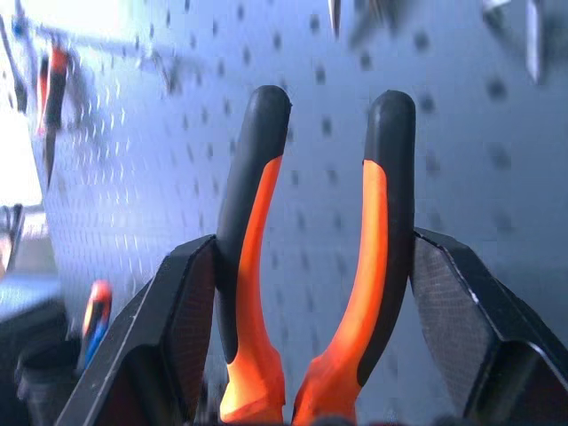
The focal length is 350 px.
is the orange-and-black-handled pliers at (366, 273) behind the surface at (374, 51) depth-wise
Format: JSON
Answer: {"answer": false}
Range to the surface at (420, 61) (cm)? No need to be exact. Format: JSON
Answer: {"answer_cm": 15}
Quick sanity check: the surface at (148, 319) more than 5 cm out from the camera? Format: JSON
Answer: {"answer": true}
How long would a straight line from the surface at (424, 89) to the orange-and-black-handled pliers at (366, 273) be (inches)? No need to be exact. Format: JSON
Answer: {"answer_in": 4}
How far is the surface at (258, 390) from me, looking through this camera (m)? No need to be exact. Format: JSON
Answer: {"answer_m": 0.09}
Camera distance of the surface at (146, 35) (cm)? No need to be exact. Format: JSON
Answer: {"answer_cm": 25}
